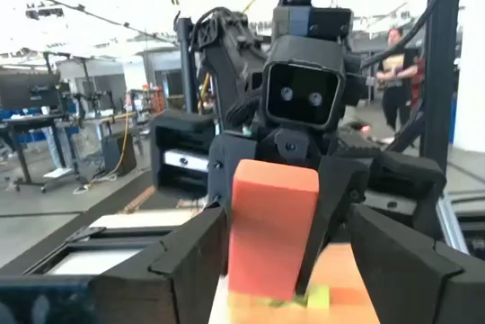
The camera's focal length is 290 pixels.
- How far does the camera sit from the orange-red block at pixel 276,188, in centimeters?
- 10.2 centimeters
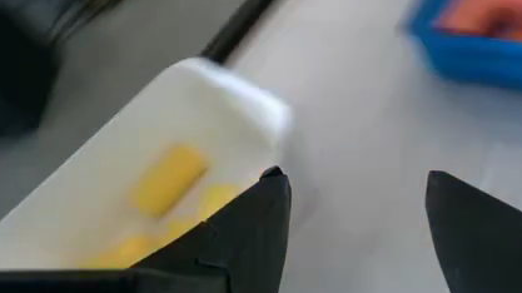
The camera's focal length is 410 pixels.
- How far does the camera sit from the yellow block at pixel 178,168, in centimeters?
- 33.0 centimeters
